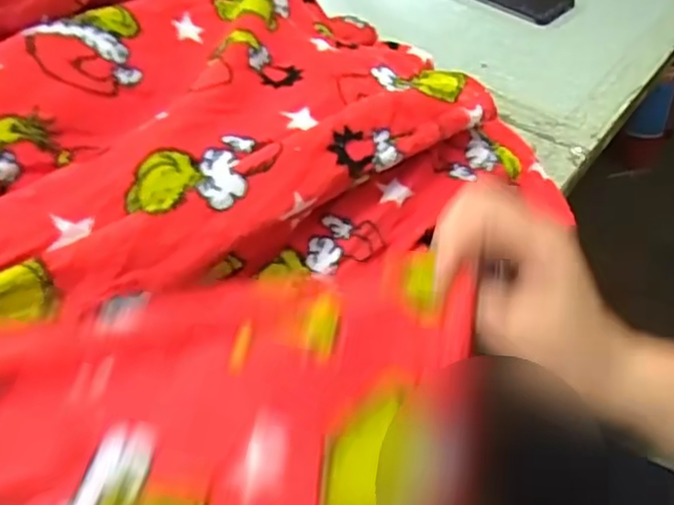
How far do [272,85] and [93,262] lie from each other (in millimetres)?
184

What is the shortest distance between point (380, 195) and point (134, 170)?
0.503 feet

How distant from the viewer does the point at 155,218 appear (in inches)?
15.76

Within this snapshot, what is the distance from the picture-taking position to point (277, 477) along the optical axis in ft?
1.040

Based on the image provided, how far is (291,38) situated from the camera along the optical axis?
56.3 cm

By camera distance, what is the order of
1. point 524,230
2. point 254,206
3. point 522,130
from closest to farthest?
point 524,230 < point 254,206 < point 522,130

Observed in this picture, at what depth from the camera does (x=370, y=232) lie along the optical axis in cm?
46.7

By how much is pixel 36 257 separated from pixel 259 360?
139 mm

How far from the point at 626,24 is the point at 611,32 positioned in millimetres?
32

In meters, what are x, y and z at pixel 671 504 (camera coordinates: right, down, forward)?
(0.231, 0.175, 0.457)

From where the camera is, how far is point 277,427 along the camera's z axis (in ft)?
1.044

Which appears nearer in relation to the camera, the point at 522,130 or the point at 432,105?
the point at 432,105

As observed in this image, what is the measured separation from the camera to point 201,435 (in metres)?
0.318

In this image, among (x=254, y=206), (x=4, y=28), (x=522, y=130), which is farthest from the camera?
(x=522, y=130)

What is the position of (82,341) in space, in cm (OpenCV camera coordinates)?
(-10.6, 3.7, 33.2)

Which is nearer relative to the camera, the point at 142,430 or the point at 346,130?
the point at 142,430

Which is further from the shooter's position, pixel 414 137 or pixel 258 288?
pixel 414 137

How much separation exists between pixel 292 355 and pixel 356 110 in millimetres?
197

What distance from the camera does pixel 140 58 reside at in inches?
19.37

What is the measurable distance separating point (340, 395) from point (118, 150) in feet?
0.684

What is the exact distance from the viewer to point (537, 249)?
0.306 metres

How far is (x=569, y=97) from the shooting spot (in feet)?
2.253

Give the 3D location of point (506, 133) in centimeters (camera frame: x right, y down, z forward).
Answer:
(14.4, -10.1, 57.0)
